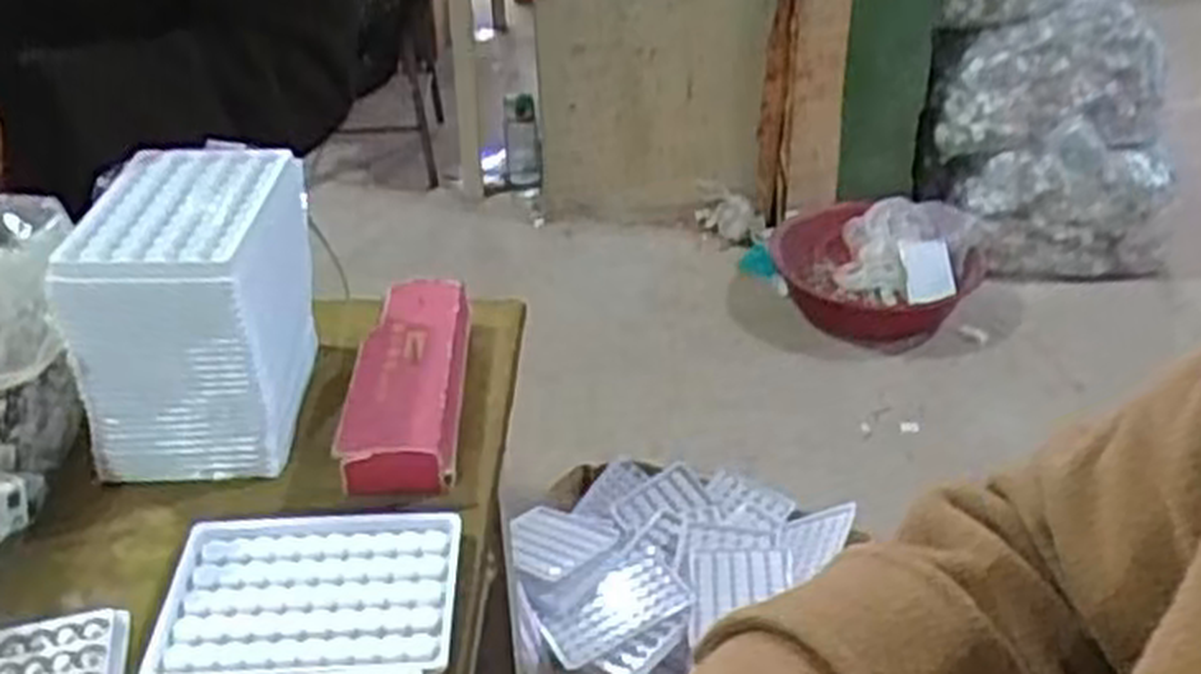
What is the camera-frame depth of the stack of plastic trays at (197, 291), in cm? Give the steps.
Edge pixels: (180, 149), (180, 480)
Physical size across the view ≈ 17.8 cm
Size in the image = 480 - 149 = 331 px
Focal length ≈ 1130 px
Distance = focal length · physical size / size in the image = 1130 · 17.8 / 331 = 60.8 cm
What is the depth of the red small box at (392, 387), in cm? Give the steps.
Edge pixels: (413, 280), (389, 495)
Physical size across the view ≈ 12.0 cm
Size in the image = √((413 - 389)² + (495 - 280)²) = 216 px
Distance = focal length · physical size / size in the image = 1130 · 12.0 / 216 = 62.8 cm
